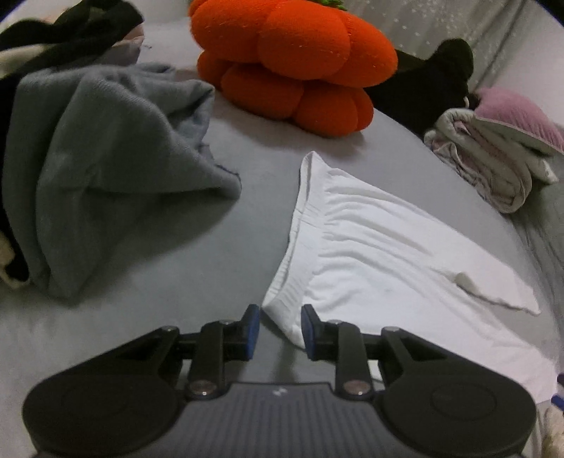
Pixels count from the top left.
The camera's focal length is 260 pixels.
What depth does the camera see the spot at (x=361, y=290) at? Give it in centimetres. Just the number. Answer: 22.2
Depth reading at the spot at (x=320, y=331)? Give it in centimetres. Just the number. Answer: 10.5
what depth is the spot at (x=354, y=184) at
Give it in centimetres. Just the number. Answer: 33.6
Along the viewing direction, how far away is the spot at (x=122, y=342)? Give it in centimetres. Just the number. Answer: 12.5
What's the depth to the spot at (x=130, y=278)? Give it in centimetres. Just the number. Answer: 15.2
